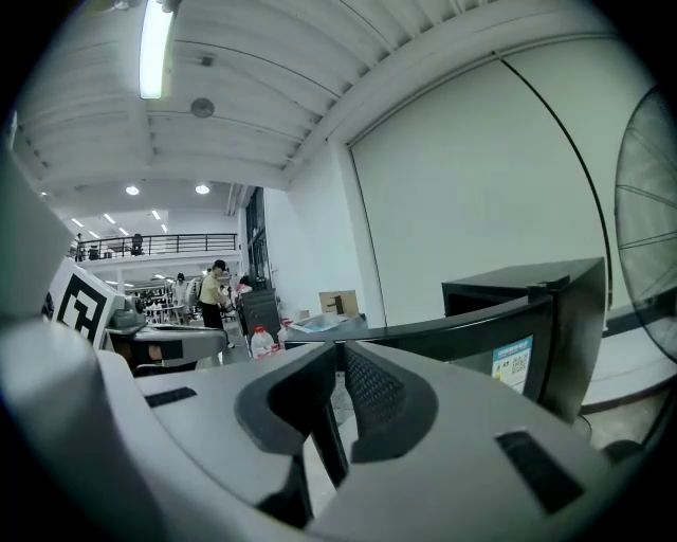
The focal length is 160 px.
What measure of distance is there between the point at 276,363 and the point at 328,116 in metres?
2.099

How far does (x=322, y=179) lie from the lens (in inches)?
67.27

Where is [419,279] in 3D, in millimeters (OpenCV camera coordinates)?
(619, 119, 1191)

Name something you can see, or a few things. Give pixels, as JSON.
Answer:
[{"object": "door", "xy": [477, 328]}]

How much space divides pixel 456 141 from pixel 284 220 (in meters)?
2.462

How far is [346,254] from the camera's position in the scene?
4.910 ft

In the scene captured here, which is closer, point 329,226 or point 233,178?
point 329,226

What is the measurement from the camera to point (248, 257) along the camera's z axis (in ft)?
15.832

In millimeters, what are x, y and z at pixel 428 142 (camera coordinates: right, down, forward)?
(695, -971, 991)

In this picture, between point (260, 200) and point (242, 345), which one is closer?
point (242, 345)

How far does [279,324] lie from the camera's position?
7.365 feet

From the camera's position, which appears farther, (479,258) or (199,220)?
(199,220)

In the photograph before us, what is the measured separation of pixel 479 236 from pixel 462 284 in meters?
0.782

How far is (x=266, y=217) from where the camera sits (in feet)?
10.697

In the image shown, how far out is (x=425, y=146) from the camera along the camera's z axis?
3.339 feet

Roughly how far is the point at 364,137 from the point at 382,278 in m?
1.505

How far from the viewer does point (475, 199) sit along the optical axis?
2.736ft

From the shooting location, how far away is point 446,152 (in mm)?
911
